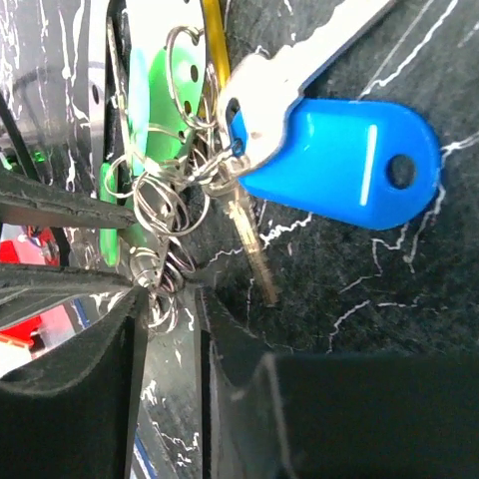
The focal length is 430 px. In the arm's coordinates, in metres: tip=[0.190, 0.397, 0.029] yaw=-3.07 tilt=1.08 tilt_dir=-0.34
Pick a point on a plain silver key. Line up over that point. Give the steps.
Plain silver key: at (268, 82)
Where the gripper would land: (200, 284)
Gap right in the image ≈ 0.037 m
Gap up in the image ≈ 0.074 m
Image right, in the arm's axes = (cos(yaw), sin(yaw)) = (cos(-3.07), sin(-3.07)) = (-0.997, -0.072)
Image up, in the arm's axes = (-sin(yaw), cos(yaw)) = (0.072, -0.997)
Move = gap right · image right + gap up · image up = 0.037 · (-0.997, -0.072) + 0.074 · (0.072, -0.997) = (-0.032, -0.076) m
Target = tip + move = (0.190, 0.397) + (-0.032, -0.076) = (0.158, 0.321) m
Length of the move = √((-0.032)² + (-0.076)²) = 0.082 m
Lined up to begin with (within 0.02 m)? 0.082 ≥ 0.02, so no
